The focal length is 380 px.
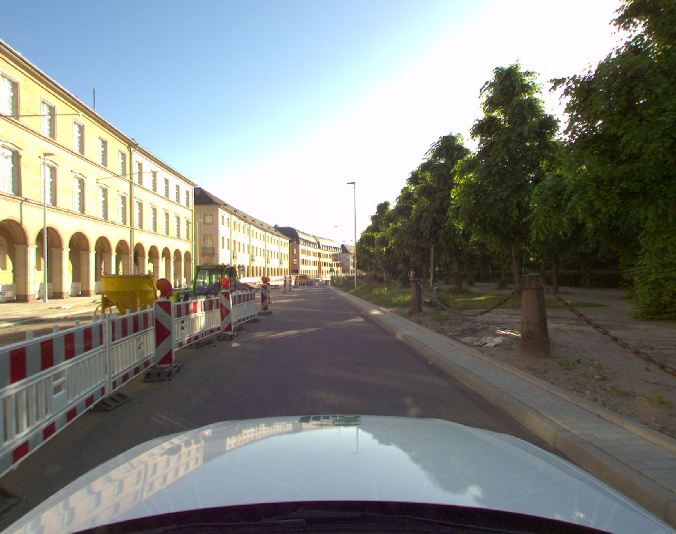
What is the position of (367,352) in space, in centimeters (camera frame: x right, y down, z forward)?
(56, 165, 730)

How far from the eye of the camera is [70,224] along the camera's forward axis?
25.2 m

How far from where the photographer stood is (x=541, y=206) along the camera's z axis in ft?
37.7

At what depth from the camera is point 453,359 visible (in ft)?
19.4

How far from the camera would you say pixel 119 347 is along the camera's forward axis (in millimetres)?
4944

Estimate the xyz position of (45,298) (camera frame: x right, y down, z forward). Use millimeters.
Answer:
(-19063, 2035, 23741)

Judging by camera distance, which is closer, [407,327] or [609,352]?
[609,352]

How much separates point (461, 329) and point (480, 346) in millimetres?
1736

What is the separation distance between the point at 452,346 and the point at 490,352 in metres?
0.79

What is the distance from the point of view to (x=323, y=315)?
14.1 meters

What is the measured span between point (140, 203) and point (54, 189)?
12.3 m

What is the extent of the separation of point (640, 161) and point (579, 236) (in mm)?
13594

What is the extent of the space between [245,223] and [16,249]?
58.8 m

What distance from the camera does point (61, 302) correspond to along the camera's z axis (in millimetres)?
22385

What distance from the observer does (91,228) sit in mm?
27655

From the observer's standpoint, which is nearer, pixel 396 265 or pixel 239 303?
pixel 239 303

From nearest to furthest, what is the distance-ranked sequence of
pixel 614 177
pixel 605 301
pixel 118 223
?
pixel 614 177, pixel 605 301, pixel 118 223

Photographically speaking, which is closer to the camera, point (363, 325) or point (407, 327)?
point (407, 327)

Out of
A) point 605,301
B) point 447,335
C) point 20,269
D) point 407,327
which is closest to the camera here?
point 447,335

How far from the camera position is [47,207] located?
2281cm

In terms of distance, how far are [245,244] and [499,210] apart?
2696 inches

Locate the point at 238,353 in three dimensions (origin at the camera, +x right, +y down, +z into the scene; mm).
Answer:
(-1991, 1702, 7375)

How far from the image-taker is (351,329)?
33.9 ft
